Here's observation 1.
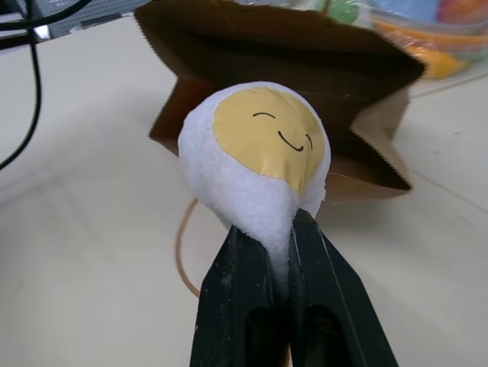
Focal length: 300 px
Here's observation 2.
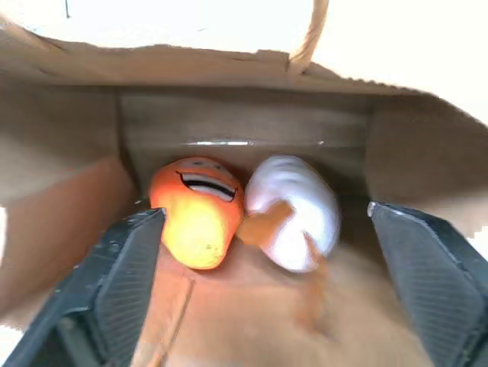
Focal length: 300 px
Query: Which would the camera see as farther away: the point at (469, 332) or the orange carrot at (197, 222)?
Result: orange carrot at (197, 222)
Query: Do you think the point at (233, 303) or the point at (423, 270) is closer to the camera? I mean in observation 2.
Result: point at (423, 270)
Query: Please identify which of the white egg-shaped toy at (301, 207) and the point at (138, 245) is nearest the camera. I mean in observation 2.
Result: point at (138, 245)
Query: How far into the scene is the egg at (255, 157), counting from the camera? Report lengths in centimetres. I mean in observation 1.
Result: 7.9
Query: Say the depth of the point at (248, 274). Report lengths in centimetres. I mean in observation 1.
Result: 6.2
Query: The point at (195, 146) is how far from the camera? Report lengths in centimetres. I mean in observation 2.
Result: 23.9
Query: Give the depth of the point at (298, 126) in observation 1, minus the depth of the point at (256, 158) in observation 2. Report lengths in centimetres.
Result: -14.5
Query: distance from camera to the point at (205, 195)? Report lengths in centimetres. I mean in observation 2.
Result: 18.9
